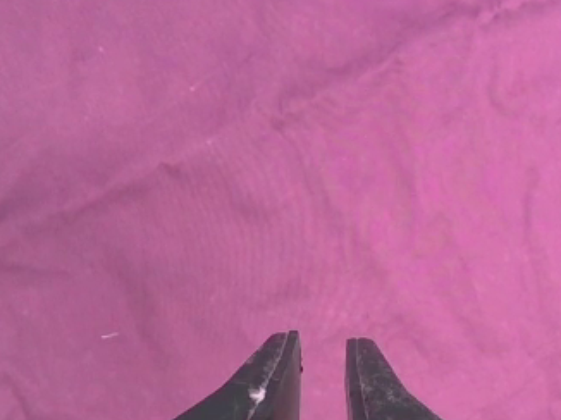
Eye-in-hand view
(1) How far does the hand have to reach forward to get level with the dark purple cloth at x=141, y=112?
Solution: The dark purple cloth at x=141, y=112: 153 millimetres.
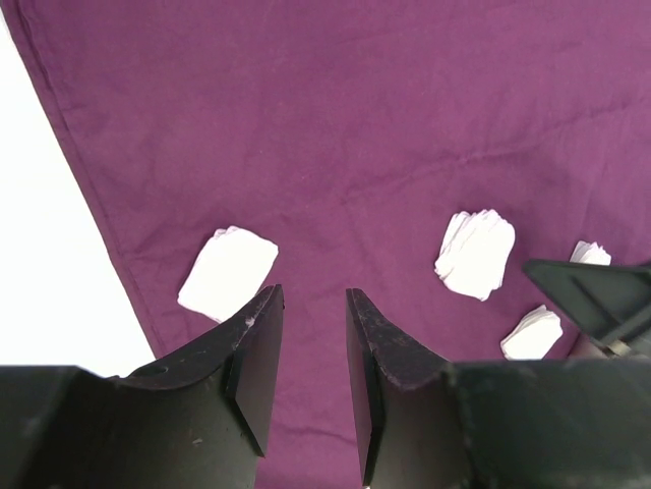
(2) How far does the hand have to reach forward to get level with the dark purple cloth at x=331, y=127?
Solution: The dark purple cloth at x=331, y=127: 202 millimetres.
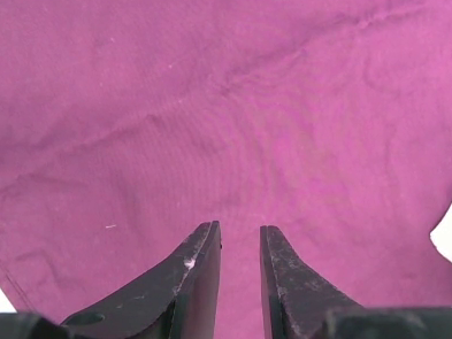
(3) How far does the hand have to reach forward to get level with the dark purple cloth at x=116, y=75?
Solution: The dark purple cloth at x=116, y=75: 154 millimetres.
